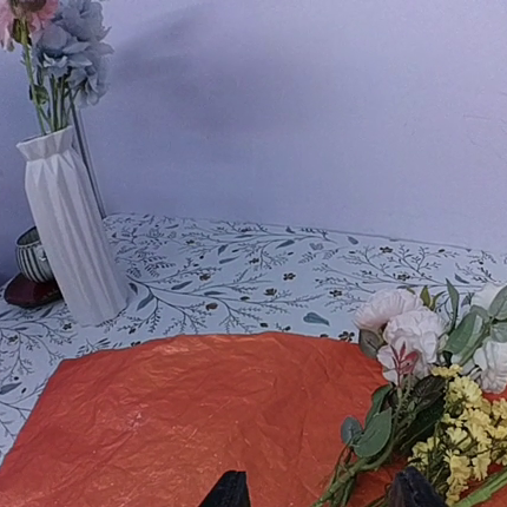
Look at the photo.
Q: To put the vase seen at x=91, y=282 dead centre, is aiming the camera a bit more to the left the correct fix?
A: Yes
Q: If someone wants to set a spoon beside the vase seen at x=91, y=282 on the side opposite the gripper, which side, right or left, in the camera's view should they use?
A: Left
